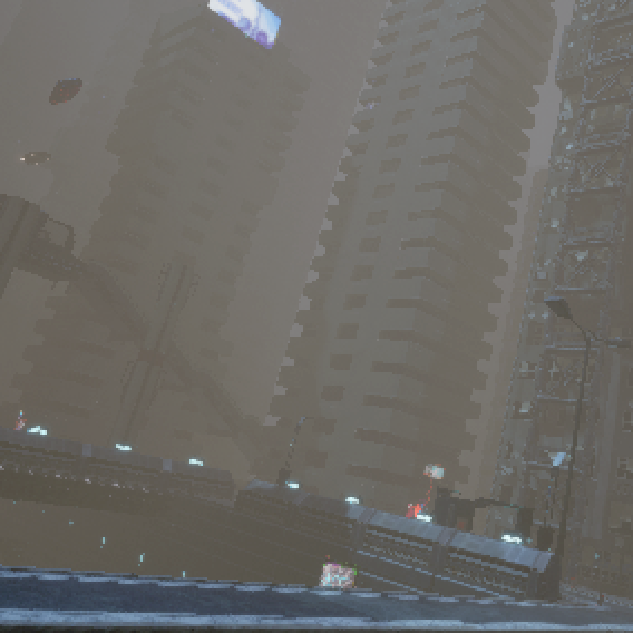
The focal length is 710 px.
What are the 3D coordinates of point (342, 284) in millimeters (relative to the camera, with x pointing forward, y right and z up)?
(73166, 3190, 3621)

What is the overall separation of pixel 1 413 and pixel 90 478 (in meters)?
35.8

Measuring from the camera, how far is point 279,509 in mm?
48297

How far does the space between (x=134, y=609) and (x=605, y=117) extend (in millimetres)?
49855

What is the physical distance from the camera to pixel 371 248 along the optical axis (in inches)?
2854

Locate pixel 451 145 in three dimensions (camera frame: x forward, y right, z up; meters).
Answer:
(67.35, 13.47, 16.89)

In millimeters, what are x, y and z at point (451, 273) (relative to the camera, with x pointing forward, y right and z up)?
(67005, 13251, 4353)

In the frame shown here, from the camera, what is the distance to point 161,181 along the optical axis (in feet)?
272

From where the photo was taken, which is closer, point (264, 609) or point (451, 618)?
point (264, 609)

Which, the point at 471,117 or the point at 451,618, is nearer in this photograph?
the point at 451,618

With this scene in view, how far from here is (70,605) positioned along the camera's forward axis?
53.3 feet

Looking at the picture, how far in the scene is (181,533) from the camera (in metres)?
54.4

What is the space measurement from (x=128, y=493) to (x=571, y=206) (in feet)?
124

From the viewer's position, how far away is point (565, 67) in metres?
57.5

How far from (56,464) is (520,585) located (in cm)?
3085

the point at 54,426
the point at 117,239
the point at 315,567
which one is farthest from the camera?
the point at 117,239

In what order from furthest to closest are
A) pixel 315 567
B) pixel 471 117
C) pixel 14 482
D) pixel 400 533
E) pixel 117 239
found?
pixel 117 239 > pixel 471 117 > pixel 14 482 > pixel 315 567 > pixel 400 533

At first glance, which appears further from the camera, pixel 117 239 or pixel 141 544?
pixel 117 239

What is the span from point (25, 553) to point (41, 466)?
2397 cm

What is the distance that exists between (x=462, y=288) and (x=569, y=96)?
21613 mm

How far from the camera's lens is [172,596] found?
62.1 feet

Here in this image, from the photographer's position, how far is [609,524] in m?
44.9

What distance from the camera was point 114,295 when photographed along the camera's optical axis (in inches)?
2630
